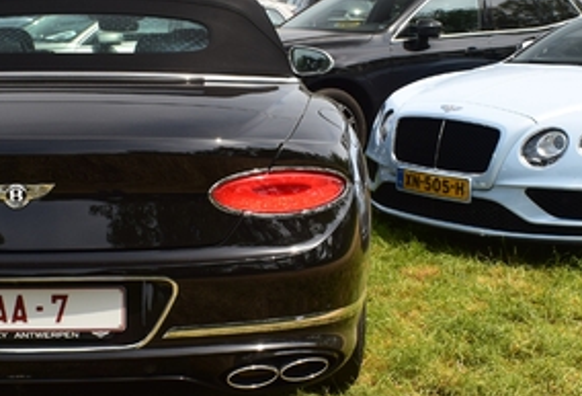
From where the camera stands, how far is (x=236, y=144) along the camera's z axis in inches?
107

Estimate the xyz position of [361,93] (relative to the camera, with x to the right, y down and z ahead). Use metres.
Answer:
(0.53, -0.78, 7.90)

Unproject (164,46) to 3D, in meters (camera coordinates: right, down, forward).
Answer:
(-0.43, -0.52, 3.65)

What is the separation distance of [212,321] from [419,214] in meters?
3.33

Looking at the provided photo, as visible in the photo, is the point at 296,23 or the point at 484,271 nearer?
the point at 484,271

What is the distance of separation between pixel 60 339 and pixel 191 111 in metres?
0.71

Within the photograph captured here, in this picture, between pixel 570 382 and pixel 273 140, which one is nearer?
pixel 273 140

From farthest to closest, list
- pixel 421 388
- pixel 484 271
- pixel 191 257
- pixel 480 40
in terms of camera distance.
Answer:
pixel 480 40, pixel 484 271, pixel 421 388, pixel 191 257

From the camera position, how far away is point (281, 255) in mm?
2691

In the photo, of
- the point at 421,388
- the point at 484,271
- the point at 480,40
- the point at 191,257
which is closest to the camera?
the point at 191,257

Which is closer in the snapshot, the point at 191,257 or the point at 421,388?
the point at 191,257

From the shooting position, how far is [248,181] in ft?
8.82

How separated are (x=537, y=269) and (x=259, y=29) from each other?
2262 millimetres

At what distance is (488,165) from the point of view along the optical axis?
5476mm

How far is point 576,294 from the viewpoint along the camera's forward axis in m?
4.83

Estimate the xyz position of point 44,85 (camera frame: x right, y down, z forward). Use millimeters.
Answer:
(-750, -342, 3210)

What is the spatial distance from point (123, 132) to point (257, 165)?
35cm

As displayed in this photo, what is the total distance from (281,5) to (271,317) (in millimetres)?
25810

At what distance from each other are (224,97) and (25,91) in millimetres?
586

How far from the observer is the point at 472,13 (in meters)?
8.86

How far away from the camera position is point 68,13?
12.1ft

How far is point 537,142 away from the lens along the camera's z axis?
17.7 feet

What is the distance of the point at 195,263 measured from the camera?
2.60m
